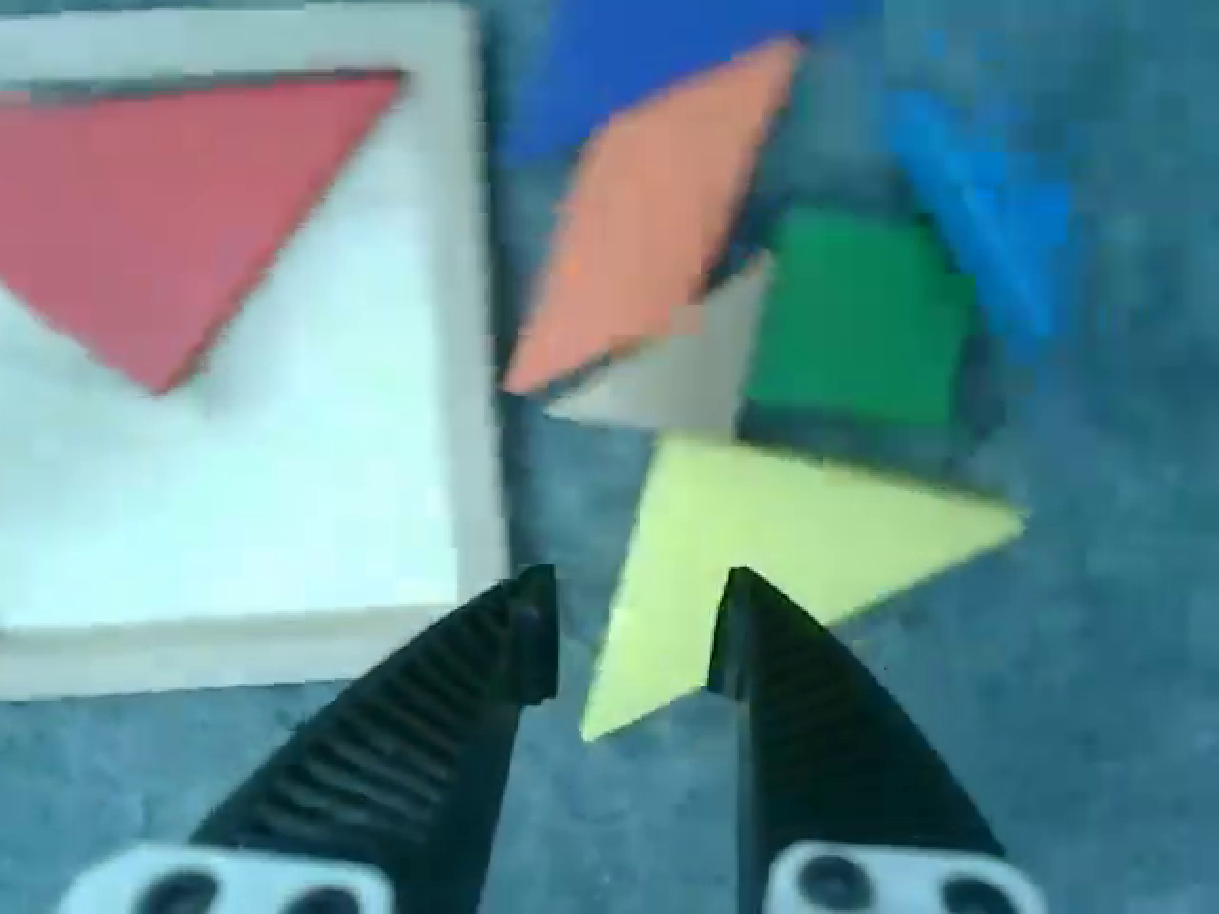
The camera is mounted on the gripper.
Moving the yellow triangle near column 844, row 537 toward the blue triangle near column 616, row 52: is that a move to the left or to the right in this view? left
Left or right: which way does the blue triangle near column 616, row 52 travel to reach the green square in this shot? right
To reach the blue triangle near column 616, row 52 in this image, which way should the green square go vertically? up
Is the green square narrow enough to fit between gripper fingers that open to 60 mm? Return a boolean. true
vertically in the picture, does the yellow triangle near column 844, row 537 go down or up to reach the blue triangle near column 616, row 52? up
